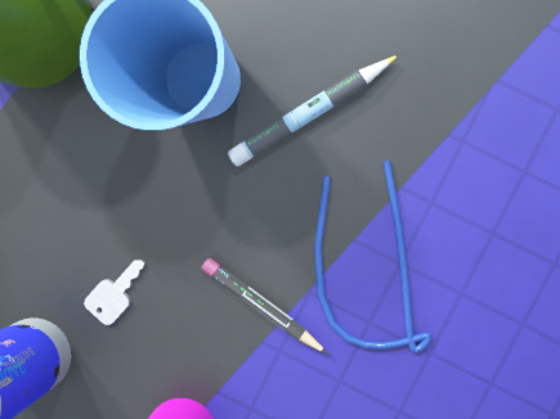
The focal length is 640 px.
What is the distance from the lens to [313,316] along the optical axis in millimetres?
388

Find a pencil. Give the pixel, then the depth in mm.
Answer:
[260, 303], 383 mm

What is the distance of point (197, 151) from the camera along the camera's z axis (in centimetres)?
38.8

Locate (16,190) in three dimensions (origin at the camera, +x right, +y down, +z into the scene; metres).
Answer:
(-0.161, -0.012, 0.404)

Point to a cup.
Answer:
(157, 58)

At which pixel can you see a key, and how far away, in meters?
(112,294), 0.398 meters

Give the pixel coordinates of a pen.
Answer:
(305, 113)

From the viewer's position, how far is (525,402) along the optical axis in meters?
0.38

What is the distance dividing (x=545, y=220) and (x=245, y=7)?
0.22 m

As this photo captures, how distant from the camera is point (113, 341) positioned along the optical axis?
1.328 feet

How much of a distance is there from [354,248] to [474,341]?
90 mm

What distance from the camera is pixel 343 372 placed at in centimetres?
38.9

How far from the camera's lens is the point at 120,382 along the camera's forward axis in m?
0.41

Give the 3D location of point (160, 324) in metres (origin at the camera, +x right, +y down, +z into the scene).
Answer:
(-0.073, 0.070, 0.400)

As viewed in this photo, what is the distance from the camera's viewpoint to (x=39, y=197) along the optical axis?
1.321 feet

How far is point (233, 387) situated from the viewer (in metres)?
0.40
